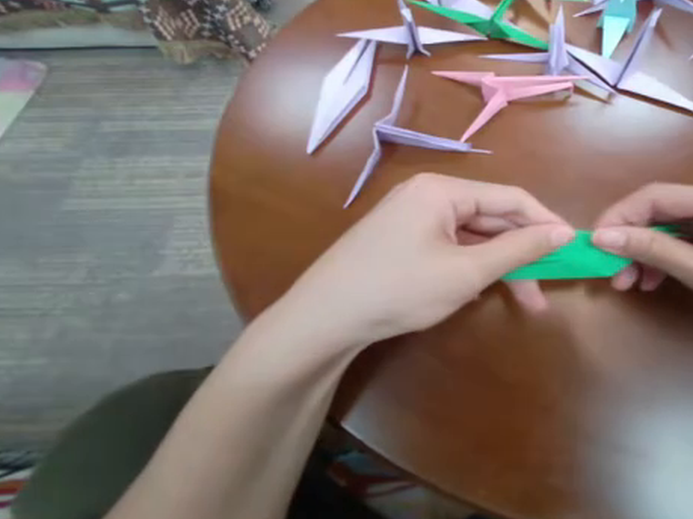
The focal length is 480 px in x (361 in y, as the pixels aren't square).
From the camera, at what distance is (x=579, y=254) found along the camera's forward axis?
20.3cm

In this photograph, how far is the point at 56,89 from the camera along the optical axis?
1338 millimetres

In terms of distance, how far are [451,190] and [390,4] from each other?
12.37 inches

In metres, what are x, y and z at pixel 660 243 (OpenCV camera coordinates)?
(0.131, -0.005, 0.183)

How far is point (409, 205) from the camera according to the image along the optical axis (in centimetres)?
19.3

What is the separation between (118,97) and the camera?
4.098 feet

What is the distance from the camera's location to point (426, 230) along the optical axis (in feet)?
0.620

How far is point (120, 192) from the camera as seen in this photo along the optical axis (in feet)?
3.716

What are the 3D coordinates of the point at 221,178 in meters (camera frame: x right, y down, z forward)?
(-0.080, -0.072, 0.339)

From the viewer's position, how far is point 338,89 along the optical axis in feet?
1.068

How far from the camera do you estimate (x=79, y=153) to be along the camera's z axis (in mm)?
1192

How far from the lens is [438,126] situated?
1.123 feet

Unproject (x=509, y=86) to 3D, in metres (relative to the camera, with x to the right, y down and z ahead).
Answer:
(0.102, -0.147, 0.277)
